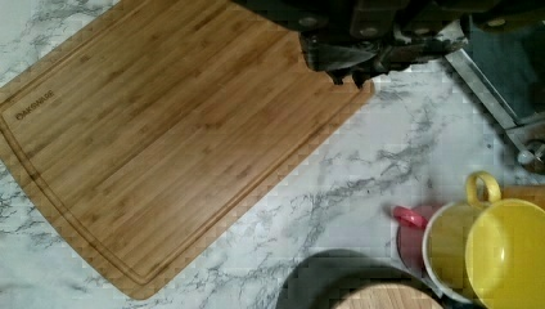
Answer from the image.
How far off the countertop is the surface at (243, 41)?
about 1.8 cm
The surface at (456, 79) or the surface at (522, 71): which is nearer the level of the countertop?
the surface at (456, 79)
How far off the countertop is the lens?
about 49.6 cm
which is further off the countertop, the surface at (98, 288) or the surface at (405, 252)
the surface at (405, 252)
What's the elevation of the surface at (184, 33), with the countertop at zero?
about 1.7 cm
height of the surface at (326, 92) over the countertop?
about 1.7 cm
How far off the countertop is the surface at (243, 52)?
about 1.7 cm
